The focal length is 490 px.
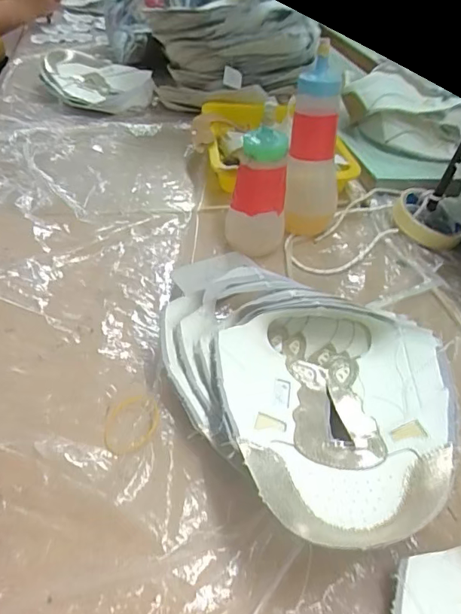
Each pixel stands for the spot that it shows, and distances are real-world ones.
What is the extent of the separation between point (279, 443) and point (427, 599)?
0.121 metres

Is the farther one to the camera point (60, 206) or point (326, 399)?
point (60, 206)

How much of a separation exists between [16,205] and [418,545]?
516 mm

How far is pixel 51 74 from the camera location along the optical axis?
2.589ft

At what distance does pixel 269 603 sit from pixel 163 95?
71.6 centimetres

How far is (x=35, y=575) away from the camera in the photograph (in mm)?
283

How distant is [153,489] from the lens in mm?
326

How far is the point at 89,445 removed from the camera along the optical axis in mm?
351

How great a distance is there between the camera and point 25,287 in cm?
46.0

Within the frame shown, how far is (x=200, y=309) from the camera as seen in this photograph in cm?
41.1

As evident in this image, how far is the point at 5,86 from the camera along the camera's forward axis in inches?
31.57

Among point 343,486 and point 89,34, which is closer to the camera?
point 343,486

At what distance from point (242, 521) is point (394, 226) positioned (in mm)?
396

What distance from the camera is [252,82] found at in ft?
2.340

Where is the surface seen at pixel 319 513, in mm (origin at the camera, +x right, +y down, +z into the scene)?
(51, 119, 280)

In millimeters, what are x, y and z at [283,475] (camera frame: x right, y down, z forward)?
(32, 102, 294)

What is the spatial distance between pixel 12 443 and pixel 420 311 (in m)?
0.379

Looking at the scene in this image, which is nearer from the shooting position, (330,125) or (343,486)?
(343,486)

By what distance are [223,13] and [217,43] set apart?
37 millimetres

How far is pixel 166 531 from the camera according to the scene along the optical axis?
308mm

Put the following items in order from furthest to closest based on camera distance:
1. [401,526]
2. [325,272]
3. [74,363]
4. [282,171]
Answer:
[325,272], [282,171], [74,363], [401,526]

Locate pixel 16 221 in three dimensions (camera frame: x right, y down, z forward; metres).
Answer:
(-0.238, -0.095, 0.541)

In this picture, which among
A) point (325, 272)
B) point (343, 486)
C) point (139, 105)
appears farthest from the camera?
point (139, 105)
